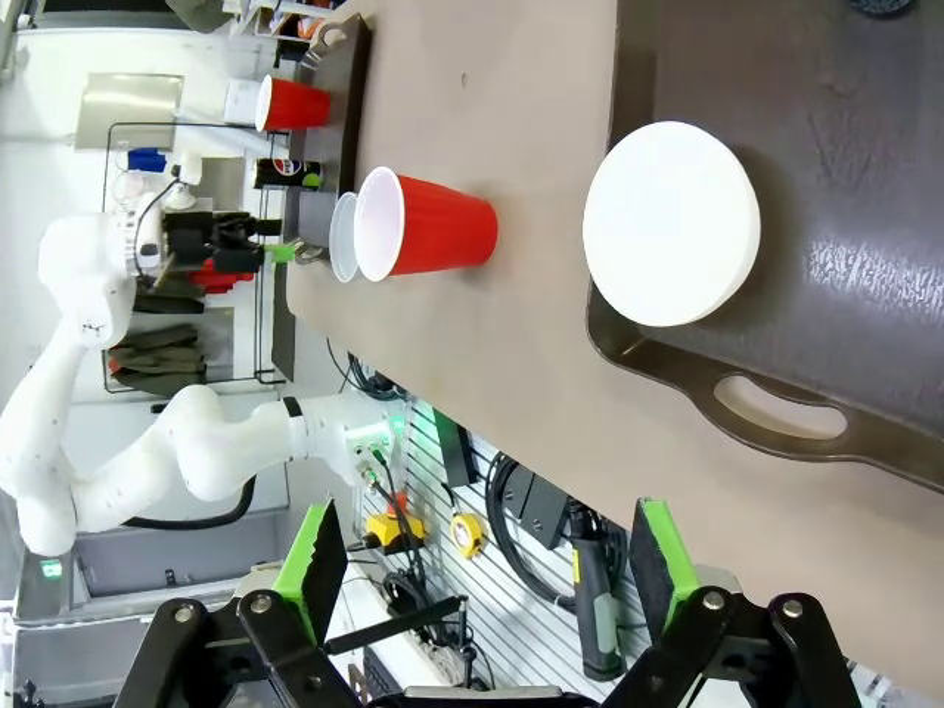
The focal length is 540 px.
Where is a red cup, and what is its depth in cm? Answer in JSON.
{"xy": [415, 224], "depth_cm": 41.5}
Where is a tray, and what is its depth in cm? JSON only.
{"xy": [823, 95], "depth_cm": 22.6}
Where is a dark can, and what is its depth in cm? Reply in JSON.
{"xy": [273, 173], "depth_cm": 77.6}
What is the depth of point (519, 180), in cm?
45.3
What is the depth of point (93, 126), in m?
2.794
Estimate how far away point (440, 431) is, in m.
0.841
